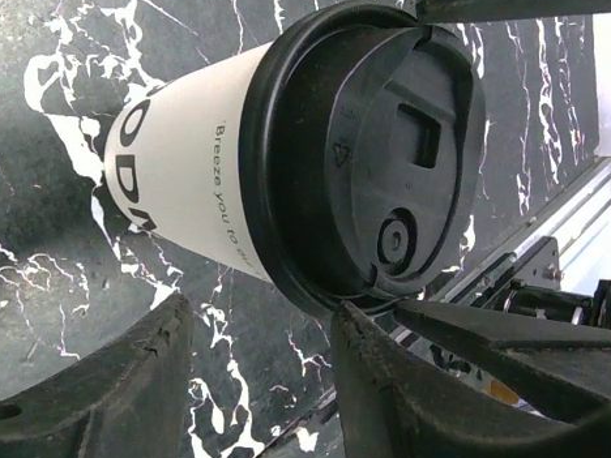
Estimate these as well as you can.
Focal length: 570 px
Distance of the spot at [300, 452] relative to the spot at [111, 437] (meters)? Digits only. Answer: 0.274
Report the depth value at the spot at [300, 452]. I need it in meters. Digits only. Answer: 0.323
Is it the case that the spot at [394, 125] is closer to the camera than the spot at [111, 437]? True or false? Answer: false
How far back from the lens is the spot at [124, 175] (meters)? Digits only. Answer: 0.203
